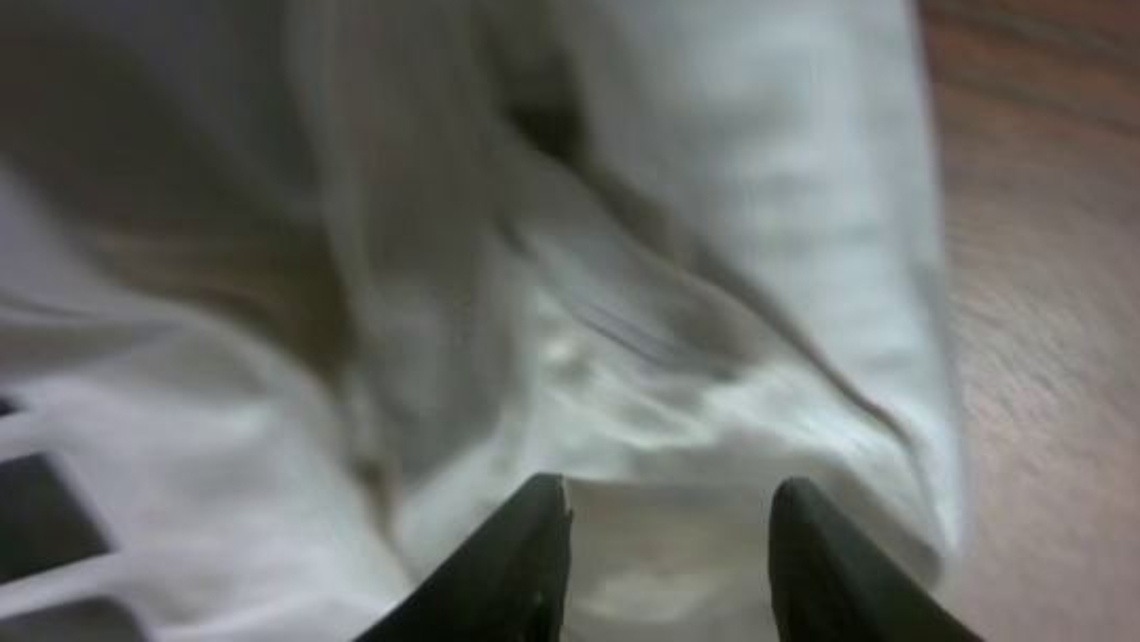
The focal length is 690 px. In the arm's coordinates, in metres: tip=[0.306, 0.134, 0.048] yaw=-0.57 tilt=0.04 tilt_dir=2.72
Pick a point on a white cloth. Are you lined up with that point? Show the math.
White cloth: pixel (647, 314)
Going straight down, the gripper lands at: (679, 315)
Error right in the picture ≈ -0.007 m
Error up in the picture ≈ 0.000 m
Picture right, in the arm's axes = (cos(yaw), sin(yaw)) = (cos(-0.57), sin(-0.57)) = (0.842, -0.540)
Picture up, in the arm's axes = (-sin(yaw), cos(yaw)) = (0.540, 0.842)
Move = error right × picture right + error up × picture up = -0.007 × (0.842, -0.540) + 0.000 × (0.540, 0.842) = (-0.006, 0.004) m
New position = tip + move = (0.306, 0.134) + (-0.006, 0.004) = (0.300, 0.138) m
Length of the move = √((-0.006)² + 0.004²) = 0.007 m
Lined up (within 0.02 m)? 0.007 < 0.02, so yes
